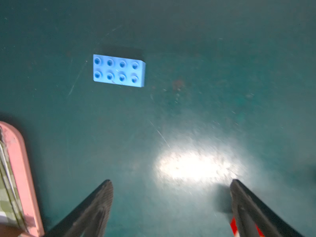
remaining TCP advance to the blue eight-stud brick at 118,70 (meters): 0.12
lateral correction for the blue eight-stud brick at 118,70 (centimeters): left: 7
